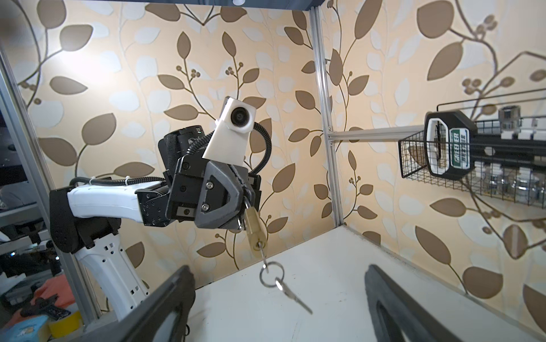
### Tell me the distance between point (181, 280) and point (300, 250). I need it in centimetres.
approximately 79.7 centimetres

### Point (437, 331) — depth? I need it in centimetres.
approximately 5.6 centimetres

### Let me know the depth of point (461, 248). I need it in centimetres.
approximately 52.1 centimetres

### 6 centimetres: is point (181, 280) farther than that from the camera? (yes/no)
yes

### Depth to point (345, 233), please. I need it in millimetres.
approximately 877 millimetres

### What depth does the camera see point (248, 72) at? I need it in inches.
approximately 30.6 inches

